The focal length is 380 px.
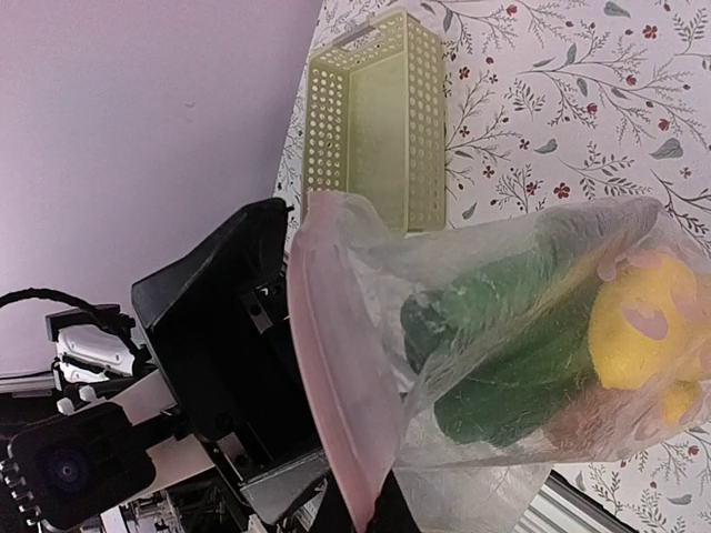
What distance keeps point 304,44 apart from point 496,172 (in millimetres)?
554

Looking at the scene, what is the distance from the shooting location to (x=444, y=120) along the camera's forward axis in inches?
17.75

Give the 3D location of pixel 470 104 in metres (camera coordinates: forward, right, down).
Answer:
(0.420, 0.138, -0.195)

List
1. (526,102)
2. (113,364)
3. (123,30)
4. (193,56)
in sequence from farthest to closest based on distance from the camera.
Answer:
(193,56) > (123,30) > (526,102) > (113,364)

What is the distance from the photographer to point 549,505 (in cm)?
34.5

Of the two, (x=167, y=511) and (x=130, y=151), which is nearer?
(x=130, y=151)

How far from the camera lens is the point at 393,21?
1.359ft

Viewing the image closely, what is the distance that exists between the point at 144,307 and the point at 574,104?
0.406 metres

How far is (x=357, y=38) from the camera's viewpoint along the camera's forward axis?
465 millimetres

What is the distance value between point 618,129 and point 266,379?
0.371 metres

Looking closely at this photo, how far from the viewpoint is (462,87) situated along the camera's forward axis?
1.400ft

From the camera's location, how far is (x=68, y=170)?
1.749ft

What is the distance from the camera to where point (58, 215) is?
551 millimetres

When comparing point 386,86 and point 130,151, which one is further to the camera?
point 130,151

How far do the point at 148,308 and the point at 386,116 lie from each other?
18.70 inches

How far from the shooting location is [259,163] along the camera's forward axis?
780 millimetres

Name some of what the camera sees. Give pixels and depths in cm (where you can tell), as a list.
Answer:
- long green cucumber (489, 293)
- zipper (317, 355)
- pale green slotted plastic basket (323, 133): 56.2 cm
- yellow lemon (638, 334)

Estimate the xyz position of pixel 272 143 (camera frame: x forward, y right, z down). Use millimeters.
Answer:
(779, -183, -262)
